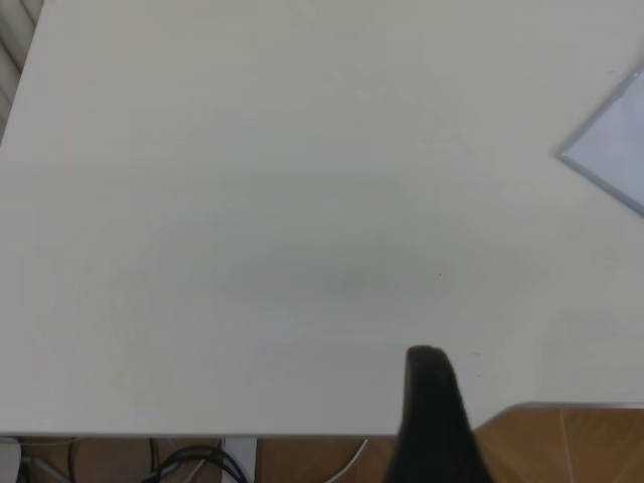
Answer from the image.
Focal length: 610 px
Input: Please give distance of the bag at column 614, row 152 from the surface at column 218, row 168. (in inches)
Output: Somewhere around 13.7 inches.
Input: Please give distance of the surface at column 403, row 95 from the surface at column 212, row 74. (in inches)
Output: Somewhere around 7.2 inches.
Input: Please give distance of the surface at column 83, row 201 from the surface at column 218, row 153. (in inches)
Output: Somewhere around 4.8 inches.
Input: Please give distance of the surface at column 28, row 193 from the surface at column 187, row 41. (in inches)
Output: Somewhere around 8.2 inches.
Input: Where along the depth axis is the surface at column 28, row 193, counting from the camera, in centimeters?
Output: The camera is 53.8 centimeters from the surface at column 28, row 193.
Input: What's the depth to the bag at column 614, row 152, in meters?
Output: Maybe 0.546 meters.
